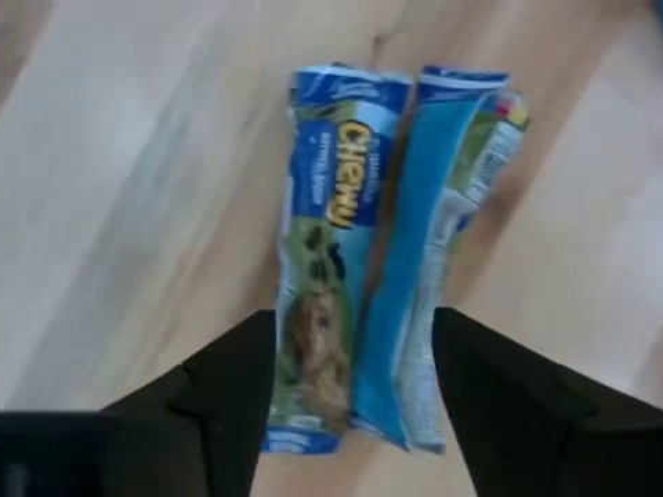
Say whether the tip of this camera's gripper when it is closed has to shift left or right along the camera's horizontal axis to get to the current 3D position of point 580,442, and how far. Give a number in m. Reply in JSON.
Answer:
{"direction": "right", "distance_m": 0.025}

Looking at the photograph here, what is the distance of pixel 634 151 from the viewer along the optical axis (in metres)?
0.19

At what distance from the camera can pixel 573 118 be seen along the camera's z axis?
18.4 centimetres

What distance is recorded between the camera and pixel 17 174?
14.9 centimetres

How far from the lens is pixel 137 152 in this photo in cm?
15.6

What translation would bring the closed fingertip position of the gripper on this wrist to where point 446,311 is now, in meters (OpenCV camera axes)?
(0.020, -0.006, -0.006)

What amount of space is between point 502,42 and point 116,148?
14.9 centimetres

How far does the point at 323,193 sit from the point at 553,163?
0.334 feet

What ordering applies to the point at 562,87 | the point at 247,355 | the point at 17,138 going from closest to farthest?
1. the point at 247,355
2. the point at 17,138
3. the point at 562,87

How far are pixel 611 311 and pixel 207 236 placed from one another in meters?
0.17

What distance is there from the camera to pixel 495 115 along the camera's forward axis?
136 millimetres

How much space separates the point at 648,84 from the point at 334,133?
0.452 feet

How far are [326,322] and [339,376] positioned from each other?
0.02 meters

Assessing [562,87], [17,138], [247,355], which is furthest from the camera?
[562,87]

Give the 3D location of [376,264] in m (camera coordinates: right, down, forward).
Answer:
(0.015, 0.006, 0.157)

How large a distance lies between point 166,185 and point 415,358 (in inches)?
4.19

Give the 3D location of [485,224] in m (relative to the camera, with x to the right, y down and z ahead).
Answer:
(0.062, -0.010, 0.183)

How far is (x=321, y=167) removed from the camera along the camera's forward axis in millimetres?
145

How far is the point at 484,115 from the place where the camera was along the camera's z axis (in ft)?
0.45

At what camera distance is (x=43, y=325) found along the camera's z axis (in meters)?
0.16

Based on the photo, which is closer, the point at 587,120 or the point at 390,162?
the point at 390,162

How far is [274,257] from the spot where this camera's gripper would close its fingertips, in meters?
0.07

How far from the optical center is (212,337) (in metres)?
0.17

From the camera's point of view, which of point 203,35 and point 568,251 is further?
point 568,251

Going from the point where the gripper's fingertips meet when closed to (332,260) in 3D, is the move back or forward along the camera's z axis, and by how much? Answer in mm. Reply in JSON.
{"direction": "forward", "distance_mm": 41}

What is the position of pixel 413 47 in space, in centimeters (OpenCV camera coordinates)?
(3.1, -7.6, 17.1)
